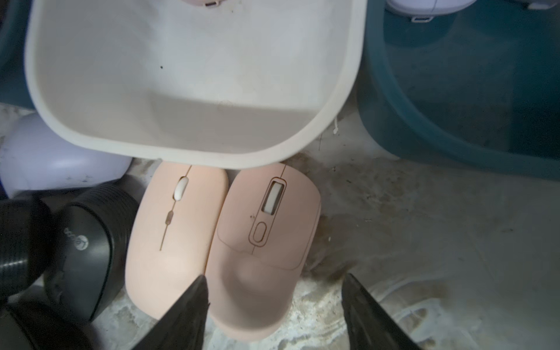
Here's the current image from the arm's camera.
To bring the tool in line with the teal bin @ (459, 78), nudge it right.
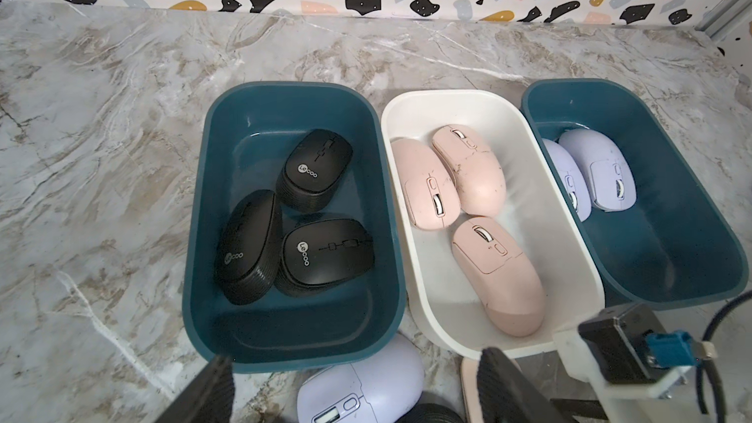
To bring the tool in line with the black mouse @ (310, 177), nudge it left.
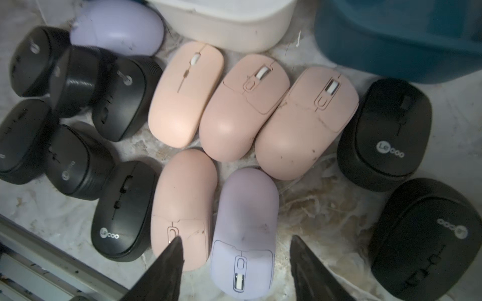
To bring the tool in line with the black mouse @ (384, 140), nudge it right.
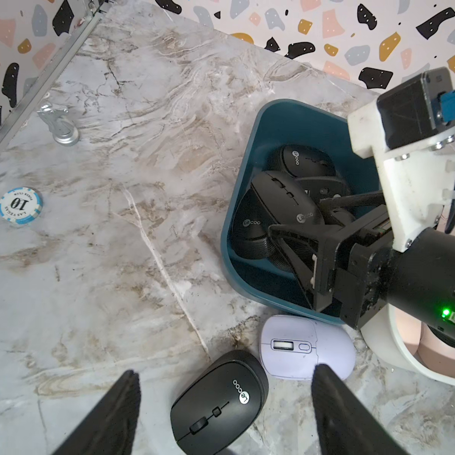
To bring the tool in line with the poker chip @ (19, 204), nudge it left.
